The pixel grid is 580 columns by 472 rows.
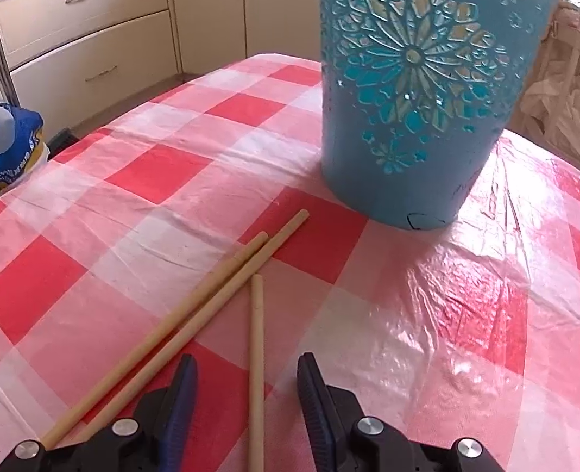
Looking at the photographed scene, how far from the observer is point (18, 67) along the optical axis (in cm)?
72.1

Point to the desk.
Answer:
[490, 327]

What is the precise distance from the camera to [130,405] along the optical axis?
106mm

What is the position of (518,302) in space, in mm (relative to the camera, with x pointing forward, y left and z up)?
(158, -134, -32)

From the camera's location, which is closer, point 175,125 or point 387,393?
point 387,393

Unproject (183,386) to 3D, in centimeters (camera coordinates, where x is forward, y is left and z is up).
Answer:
(9.3, 3.3, -4.7)

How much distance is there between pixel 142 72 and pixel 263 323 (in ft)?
4.657

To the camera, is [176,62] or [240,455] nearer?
[240,455]

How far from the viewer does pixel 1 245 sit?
6.17 inches

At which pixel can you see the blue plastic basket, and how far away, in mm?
(419, 81), 126 mm

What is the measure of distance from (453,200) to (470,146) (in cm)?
4.0

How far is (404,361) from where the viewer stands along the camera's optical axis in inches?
5.19

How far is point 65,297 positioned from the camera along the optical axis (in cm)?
13.8

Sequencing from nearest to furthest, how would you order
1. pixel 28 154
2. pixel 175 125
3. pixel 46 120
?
1. pixel 175 125
2. pixel 28 154
3. pixel 46 120

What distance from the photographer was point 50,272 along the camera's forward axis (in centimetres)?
14.8

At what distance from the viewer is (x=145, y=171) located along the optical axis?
8.45 inches

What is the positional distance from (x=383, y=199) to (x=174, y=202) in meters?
0.122

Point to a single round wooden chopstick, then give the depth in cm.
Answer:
(256,408), 11.3 cm

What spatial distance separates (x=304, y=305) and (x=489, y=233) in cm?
14.2

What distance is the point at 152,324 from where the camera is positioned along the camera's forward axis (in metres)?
0.134
